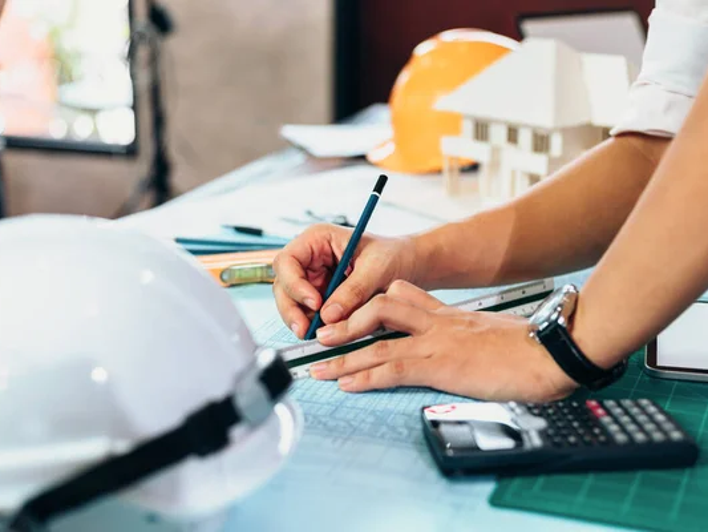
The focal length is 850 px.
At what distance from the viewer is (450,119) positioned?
1.56 m

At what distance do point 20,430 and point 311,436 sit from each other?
0.94ft

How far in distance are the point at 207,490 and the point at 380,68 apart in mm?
2614

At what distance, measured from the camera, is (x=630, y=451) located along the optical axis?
61cm

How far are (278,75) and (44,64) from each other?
105 centimetres

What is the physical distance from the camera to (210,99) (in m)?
3.17

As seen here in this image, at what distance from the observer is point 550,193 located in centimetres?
99

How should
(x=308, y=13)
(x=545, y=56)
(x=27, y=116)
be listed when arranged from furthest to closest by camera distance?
(x=27, y=116) > (x=308, y=13) > (x=545, y=56)

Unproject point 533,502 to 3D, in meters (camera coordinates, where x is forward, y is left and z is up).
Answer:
(0.58, -0.12, -0.16)

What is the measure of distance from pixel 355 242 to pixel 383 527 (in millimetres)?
390

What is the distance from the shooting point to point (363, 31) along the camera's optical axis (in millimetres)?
2941

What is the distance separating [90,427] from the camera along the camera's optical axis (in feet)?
1.49

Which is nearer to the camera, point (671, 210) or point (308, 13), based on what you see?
point (671, 210)

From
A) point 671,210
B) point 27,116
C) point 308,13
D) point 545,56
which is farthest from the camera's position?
point 27,116

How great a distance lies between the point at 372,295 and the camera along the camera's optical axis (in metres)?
0.90

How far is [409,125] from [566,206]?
0.65 meters

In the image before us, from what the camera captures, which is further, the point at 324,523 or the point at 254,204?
the point at 254,204

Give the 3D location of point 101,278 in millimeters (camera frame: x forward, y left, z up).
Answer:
(487, 144, -7)

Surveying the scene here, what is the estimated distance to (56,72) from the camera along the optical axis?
3.42m

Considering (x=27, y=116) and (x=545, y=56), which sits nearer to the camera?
(x=545, y=56)

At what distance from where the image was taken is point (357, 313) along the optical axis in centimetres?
81

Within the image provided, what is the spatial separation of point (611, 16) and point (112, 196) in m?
2.23

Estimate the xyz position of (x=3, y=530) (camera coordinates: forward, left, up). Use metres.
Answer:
(0.43, 0.18, -0.13)
